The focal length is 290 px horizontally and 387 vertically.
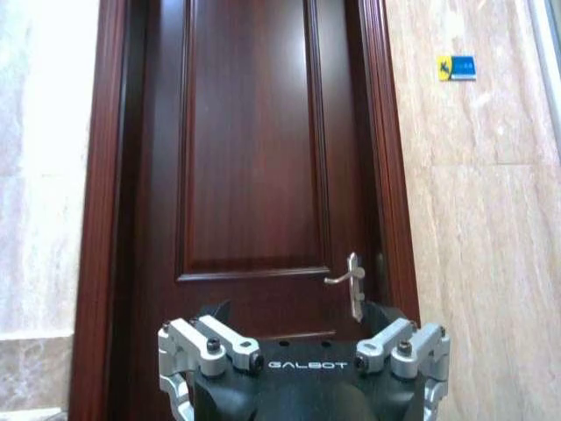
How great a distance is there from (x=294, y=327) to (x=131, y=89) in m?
0.681

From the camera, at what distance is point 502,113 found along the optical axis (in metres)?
0.833

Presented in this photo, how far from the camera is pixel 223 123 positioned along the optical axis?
2.888ft

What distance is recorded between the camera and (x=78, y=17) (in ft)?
2.660

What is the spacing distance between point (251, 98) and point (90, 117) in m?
0.439

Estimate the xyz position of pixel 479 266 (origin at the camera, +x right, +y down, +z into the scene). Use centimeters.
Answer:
(51.4, 10.6, 74.4)

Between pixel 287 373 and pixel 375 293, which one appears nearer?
pixel 287 373

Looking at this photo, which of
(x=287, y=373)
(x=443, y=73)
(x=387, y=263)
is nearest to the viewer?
(x=287, y=373)

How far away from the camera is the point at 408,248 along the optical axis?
2.401 ft

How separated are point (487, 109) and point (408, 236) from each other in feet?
1.319

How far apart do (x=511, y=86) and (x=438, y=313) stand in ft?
1.891

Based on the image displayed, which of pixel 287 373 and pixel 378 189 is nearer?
pixel 287 373

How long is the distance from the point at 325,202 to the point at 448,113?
0.403 meters

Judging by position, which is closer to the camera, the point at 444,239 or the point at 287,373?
the point at 287,373

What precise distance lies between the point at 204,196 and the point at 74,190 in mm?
317

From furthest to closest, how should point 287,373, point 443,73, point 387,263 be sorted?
1. point 443,73
2. point 387,263
3. point 287,373

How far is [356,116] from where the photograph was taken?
2.972 ft

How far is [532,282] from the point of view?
74.4cm

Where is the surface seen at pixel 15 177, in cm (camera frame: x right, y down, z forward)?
(-66.8, -6.5, 70.9)

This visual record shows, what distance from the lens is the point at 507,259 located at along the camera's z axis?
75.2 centimetres

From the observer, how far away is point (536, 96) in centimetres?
85.0

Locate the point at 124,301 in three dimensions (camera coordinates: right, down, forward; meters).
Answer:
(-0.402, 0.168, 0.719)

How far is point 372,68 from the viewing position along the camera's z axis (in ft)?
2.728
